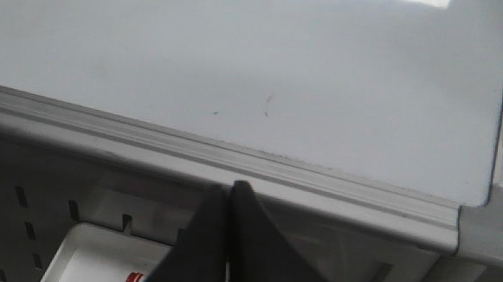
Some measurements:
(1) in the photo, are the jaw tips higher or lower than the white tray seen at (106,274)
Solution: The jaw tips are higher in the photo.
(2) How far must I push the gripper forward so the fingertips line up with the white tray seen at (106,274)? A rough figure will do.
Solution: Around 6 in to go.
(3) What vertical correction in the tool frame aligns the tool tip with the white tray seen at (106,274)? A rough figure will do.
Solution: Move the gripper 6 in down.
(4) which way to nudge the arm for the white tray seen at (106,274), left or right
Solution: Left, judging by the image.
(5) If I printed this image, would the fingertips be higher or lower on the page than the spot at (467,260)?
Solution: In the image, the fingertips appear higher than the spot at (467,260).
